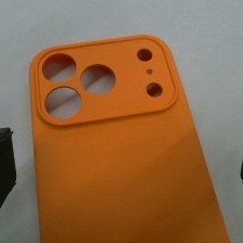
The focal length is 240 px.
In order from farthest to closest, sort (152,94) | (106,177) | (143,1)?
(143,1), (152,94), (106,177)

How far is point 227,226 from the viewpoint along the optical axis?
10.9cm

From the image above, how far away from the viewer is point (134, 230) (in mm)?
95

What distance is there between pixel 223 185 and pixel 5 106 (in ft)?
0.376

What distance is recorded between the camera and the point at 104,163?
0.337 feet

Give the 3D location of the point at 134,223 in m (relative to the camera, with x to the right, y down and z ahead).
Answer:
(0.005, 0.042, 0.096)

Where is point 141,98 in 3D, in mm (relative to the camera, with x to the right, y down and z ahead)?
(9, -11, 113)

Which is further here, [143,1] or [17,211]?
[143,1]

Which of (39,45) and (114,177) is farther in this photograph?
(39,45)

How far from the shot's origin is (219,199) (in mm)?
113

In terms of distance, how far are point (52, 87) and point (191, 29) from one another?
0.300 feet

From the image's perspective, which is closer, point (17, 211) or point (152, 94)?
point (17, 211)

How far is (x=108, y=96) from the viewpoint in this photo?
0.368 feet

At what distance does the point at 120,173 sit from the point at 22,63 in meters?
0.082

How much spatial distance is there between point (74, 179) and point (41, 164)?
0.016 m

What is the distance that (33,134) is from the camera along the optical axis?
10.5 cm

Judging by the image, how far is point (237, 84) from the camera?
135 millimetres

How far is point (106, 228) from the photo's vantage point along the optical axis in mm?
94

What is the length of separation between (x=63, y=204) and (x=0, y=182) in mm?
29

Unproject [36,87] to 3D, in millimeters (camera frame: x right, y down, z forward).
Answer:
(-41, -16, 109)

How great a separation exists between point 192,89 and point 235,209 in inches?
2.47

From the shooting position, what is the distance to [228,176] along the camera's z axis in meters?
0.117

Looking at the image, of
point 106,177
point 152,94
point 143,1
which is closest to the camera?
point 106,177
